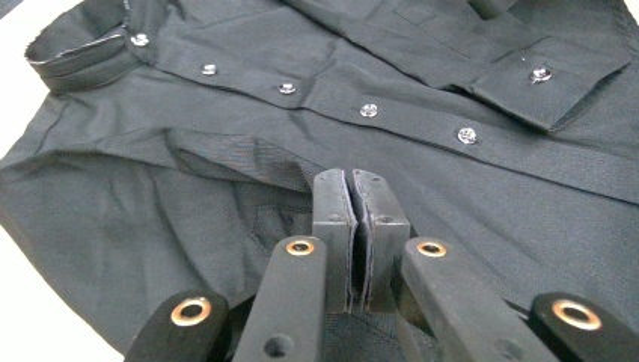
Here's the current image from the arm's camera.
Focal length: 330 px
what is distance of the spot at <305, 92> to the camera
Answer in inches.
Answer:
about 9 in
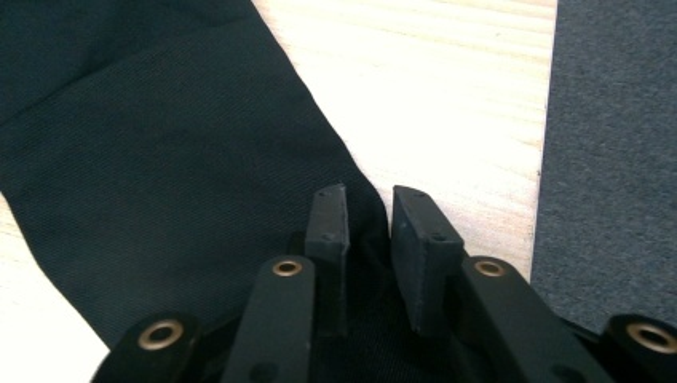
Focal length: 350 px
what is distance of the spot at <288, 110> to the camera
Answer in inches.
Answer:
about 5 in
